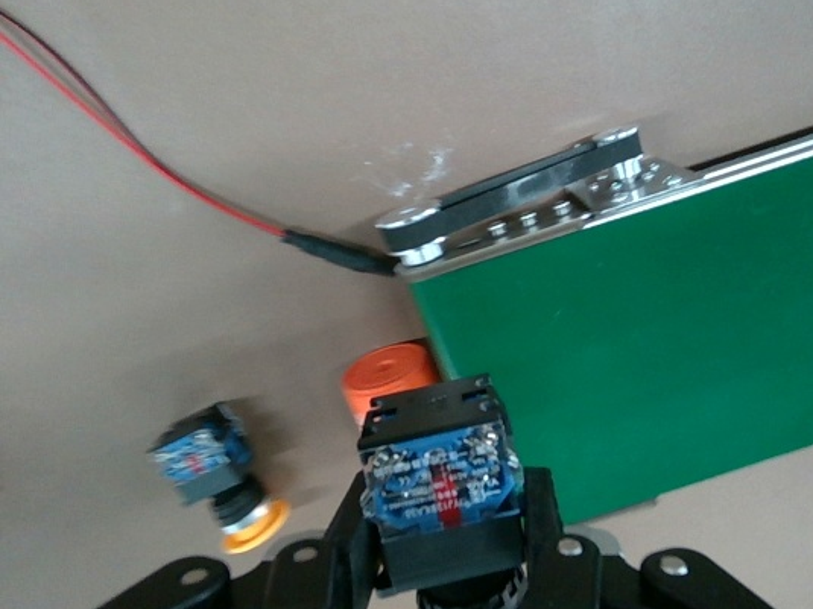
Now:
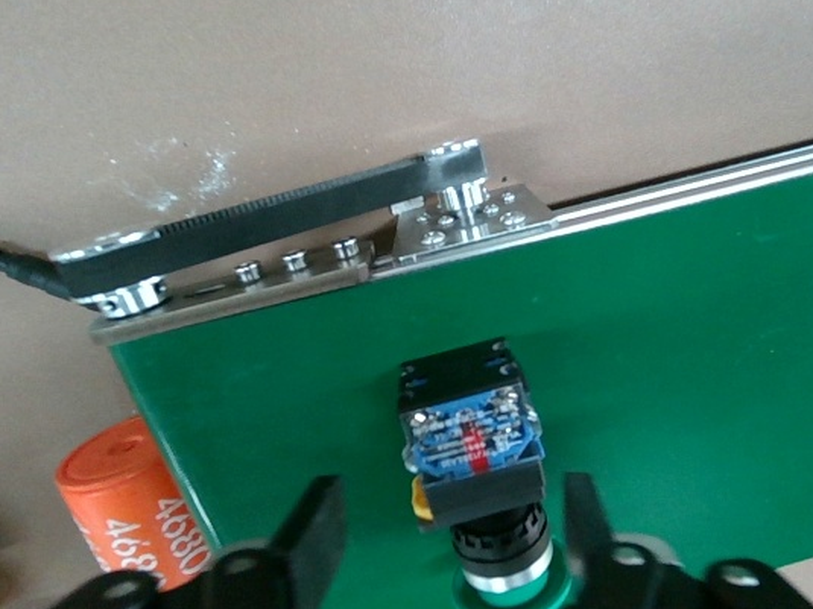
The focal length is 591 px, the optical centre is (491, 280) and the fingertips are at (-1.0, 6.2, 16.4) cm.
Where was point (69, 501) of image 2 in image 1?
[352, 402]
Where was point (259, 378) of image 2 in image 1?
[508, 301]
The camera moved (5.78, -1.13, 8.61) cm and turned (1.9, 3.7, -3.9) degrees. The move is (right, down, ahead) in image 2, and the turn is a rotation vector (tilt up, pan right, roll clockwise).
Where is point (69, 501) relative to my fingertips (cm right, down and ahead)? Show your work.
Match in image 1: (352, 402)
Lens distortion: small
Without the rotation = (352, 402) rotated by (-1.9, -3.7, 3.9) degrees = (301, 414)
Shift in x = 301 - 69 = 232 px
Pixels from centre = 301 - 491 = -190 px
Depth = (focal length * move right - pixels from centre * move ahead) / shift = (591 * 5.78 - (-190) * 8.61) / 232 = (3415.98 - (-1635.9)) / 232 = 5051.88 / 232 = 21.8 cm
Right of the camera ≈ -15.8 cm
Down from the camera ≈ 8.3 cm
Offset = (right, down, depth) - fingertips = (-15.8, 8.3, 21.8) - (-1.0, 6.2, 16.4) = (-14.8, 2.1, 5.4) cm
Between the fingers? no
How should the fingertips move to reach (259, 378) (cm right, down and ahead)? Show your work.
Match in image 1: (508, 301)
Lens distortion: small
Without the rotation = (508, 301) rotated by (-1.9, -3.7, 3.9) degrees = (468, 320)
Shift in x = 468 - 259 = 209 px
Pixels from centre = 468 - 491 = -23 px
Depth = (focal length * move right - pixels from centre * move ahead) / shift = (591 * 5.78 - (-23) * 8.61) / 209 = (3415.98 - (-198.03)) / 209 = 3614.01 / 209 = 17.3 cm
Right of the camera = (x - centre x) * depth / focal length = (259 - 491) * 17.3 / 591 = -6.8 cm
Down from the camera = (y - centre y) * depth / focal length = (378 - 280) * 17.3 / 591 = 2.9 cm
Offset = (right, down, depth) - fingertips = (-6.8, 2.9, 17.3) - (-1.0, 6.2, 16.4) = (-5.8, -3.3, 0.9) cm
Between the fingers? no
